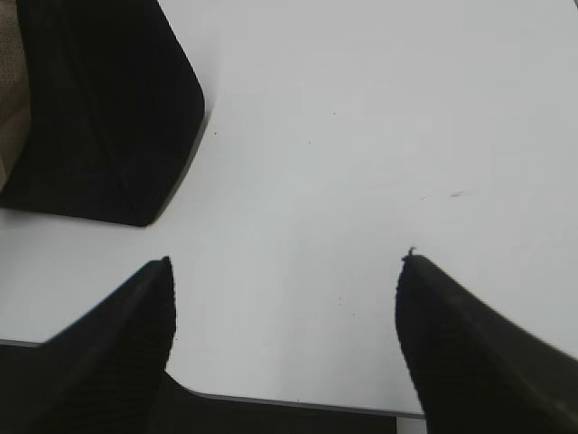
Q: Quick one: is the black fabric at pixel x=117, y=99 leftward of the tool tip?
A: yes
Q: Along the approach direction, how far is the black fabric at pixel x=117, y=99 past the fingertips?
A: 22.9 cm
